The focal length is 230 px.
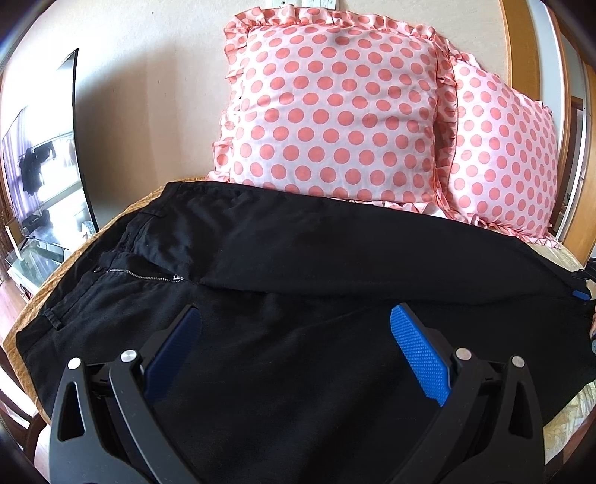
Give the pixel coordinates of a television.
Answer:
[45, 149]

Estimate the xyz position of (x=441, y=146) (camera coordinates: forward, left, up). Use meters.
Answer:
(0.424, -0.340, 0.230)

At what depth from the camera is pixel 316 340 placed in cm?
17.2

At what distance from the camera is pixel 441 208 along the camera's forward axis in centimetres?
37.1

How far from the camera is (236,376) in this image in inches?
5.47

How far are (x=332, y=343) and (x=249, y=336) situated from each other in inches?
2.61

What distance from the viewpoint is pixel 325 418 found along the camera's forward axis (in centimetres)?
11.4

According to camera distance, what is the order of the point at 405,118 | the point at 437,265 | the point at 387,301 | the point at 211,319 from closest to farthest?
the point at 211,319 → the point at 387,301 → the point at 437,265 → the point at 405,118

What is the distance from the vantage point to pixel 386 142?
36.3 centimetres

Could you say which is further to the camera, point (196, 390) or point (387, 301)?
point (387, 301)

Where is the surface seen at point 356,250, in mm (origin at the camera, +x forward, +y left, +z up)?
(266, -71, -7)

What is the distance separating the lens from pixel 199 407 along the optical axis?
11.4 cm

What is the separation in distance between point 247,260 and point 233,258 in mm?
18

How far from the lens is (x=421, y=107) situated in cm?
33.8

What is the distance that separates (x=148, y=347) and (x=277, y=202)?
12.82 inches

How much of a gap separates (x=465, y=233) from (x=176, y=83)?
0.745 metres

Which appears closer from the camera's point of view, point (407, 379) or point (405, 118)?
point (407, 379)

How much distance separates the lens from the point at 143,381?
53 millimetres

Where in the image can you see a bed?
(123, 212)
